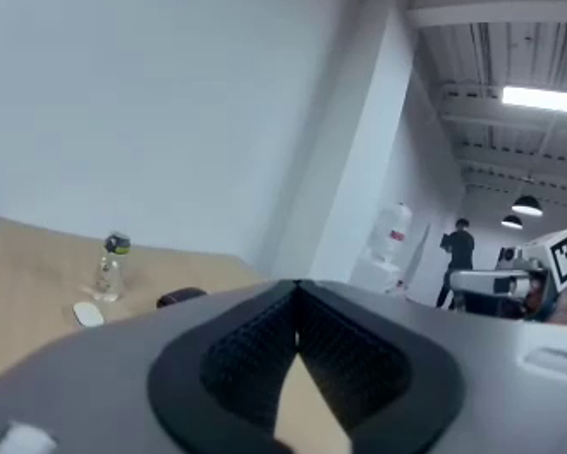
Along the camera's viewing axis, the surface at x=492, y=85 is 1.93 meters out.
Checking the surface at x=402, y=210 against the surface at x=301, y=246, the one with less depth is the surface at x=301, y=246.
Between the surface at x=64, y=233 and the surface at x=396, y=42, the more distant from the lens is the surface at x=396, y=42.
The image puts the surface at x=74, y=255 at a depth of 0.64 meters.
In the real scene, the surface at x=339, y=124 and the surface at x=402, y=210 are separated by 0.83 meters, point to point.
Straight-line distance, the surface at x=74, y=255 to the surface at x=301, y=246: 0.98 meters.
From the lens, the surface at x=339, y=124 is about 1.26 meters away.
